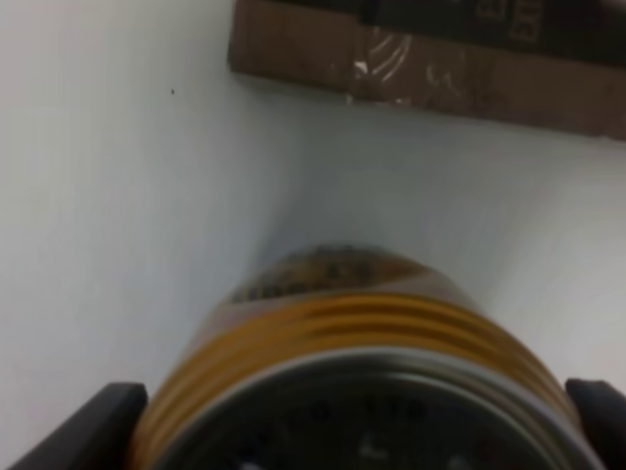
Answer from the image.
direct distance the surface at 469,418–the surface at 545,233 ... 11.9 cm
farther one between the surface at 509,135 and the surface at 424,405 ... the surface at 509,135
lens-to-surface at 469,418 distance ... 8.7 cm
camera depth of the surface at 427,60 ... 15.7 cm
distance to the surface at 545,233 minus distance to the surface at 315,441 ... 10.8 cm
lens-to-surface at 316,161 distance ... 19.3 cm
